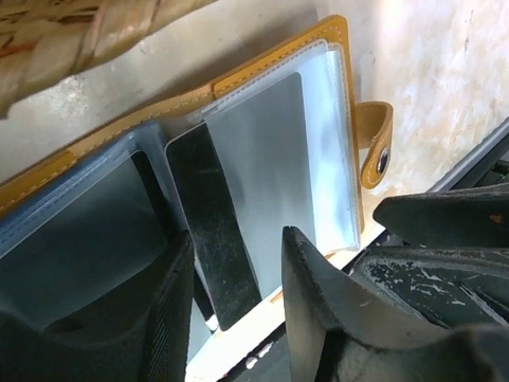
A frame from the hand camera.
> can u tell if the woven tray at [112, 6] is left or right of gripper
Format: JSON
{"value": "left"}
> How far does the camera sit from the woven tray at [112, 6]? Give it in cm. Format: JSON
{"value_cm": 5.4}
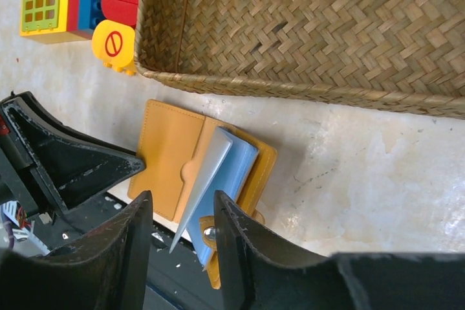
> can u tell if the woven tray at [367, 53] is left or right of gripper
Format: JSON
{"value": "right"}
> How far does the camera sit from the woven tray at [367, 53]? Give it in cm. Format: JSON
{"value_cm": 18.3}
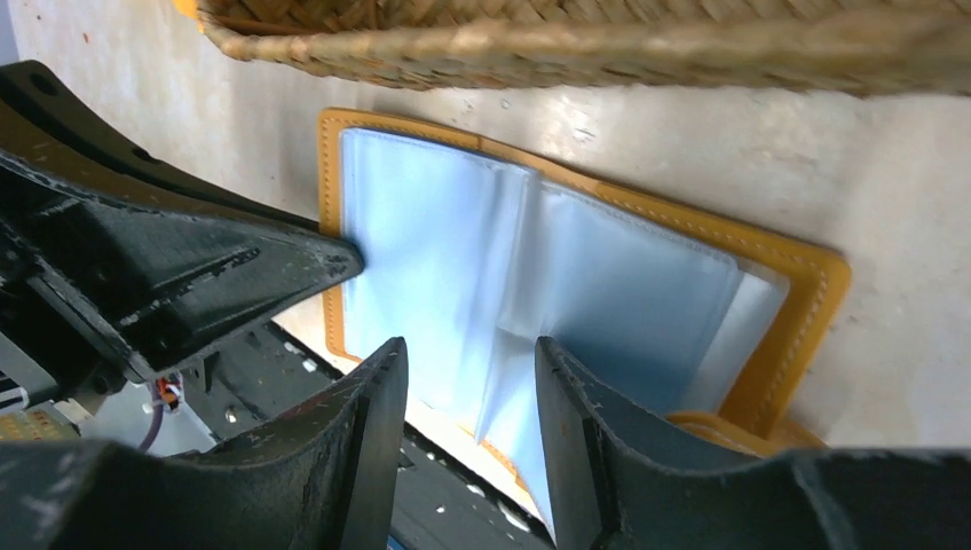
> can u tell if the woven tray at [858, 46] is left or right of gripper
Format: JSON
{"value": "right"}
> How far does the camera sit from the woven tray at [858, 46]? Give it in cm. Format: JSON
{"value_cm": 4.7}
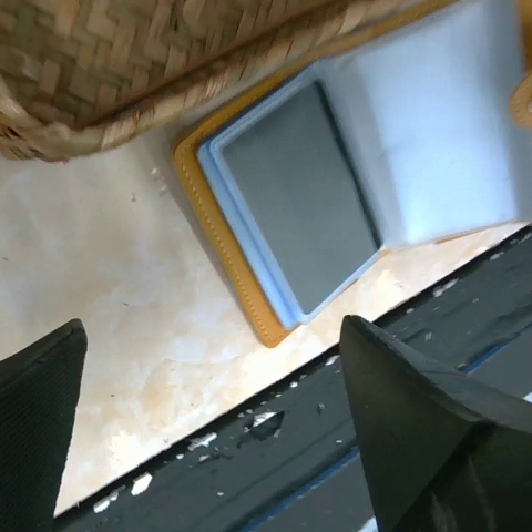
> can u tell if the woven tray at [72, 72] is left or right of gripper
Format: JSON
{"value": "left"}
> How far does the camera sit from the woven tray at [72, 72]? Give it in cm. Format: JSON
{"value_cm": 15.5}
